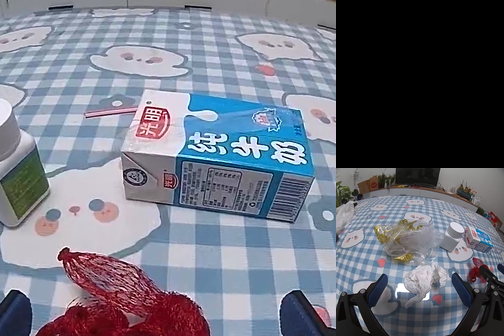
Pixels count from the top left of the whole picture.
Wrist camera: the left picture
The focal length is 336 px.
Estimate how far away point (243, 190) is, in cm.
18.5
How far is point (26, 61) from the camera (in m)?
0.332
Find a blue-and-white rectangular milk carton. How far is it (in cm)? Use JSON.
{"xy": [217, 162], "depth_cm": 17.4}
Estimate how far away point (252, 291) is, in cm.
17.2
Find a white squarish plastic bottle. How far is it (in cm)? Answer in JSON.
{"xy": [0, 160], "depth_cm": 16.1}
